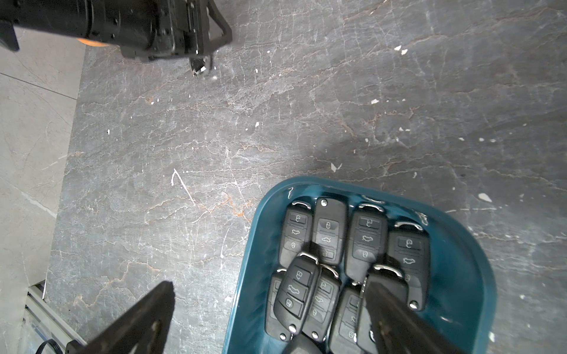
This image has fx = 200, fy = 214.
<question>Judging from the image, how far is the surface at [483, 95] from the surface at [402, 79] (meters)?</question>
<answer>Looks like 0.065 m.</answer>
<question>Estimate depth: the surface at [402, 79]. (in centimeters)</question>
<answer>Depth: 19.8 cm.</answer>
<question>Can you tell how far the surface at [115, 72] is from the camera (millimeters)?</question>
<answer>Approximately 399 mm.</answer>
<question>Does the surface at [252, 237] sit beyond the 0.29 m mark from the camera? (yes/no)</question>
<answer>No.</answer>
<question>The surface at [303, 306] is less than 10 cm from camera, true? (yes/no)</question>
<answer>No.</answer>
